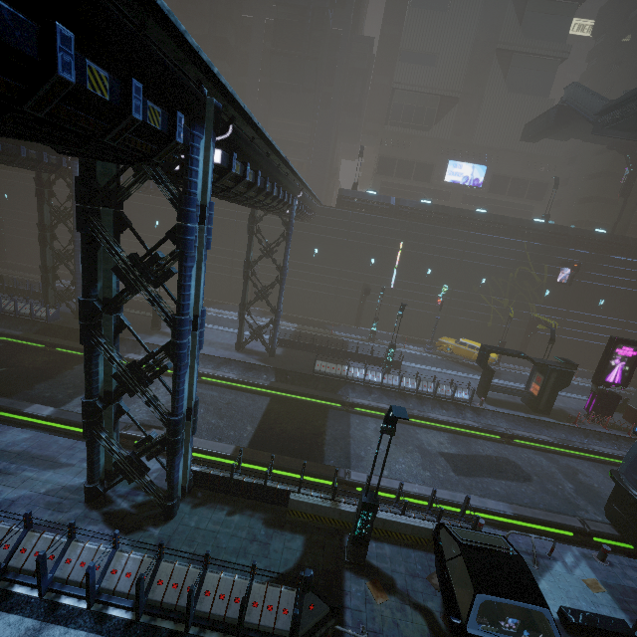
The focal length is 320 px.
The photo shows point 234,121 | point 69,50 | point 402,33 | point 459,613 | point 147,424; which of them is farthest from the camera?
point 402,33

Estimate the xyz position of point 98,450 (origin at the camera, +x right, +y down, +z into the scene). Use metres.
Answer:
(-6.82, 4.08, 9.85)

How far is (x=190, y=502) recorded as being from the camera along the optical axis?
10.8 metres

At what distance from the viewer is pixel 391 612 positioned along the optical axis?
855 centimetres

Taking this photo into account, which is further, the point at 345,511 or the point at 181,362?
the point at 345,511

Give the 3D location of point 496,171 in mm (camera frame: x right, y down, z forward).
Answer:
(24561, -20296, 44031)

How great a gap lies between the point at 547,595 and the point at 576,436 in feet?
48.8

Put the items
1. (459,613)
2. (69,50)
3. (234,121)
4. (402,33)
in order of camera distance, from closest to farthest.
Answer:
(69,50) → (459,613) → (234,121) → (402,33)

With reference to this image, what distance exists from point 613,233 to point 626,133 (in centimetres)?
1485

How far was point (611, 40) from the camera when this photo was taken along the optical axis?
4450 centimetres

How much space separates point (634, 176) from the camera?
32.8 meters

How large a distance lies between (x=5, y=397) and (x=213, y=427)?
9.49 metres

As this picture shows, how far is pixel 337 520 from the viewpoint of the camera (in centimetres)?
1063

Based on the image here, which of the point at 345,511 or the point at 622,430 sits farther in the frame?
the point at 622,430

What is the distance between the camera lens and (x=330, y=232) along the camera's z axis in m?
33.4

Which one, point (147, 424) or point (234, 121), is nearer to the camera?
point (234, 121)

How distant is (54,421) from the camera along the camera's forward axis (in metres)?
14.4

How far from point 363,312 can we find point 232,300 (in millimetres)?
15008

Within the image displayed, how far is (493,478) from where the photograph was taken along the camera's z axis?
53.4 ft

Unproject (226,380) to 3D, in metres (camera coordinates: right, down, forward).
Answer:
(-5.94, 4.02, 20.56)

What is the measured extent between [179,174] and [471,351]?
27086 mm

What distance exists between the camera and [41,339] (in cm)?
2084

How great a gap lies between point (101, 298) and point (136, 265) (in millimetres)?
1743
